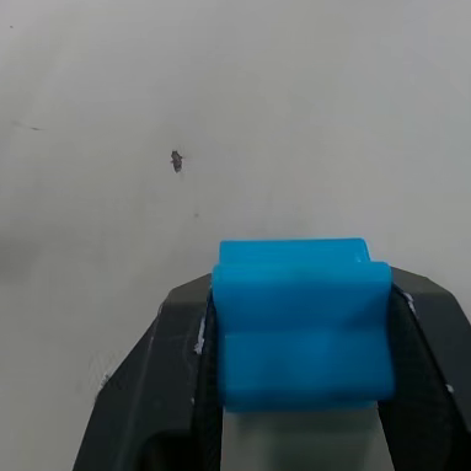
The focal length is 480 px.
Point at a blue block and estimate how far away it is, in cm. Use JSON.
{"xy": [303, 321], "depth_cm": 8.0}
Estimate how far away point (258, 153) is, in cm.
13.4
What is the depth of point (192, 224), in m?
0.124
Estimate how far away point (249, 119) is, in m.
0.141
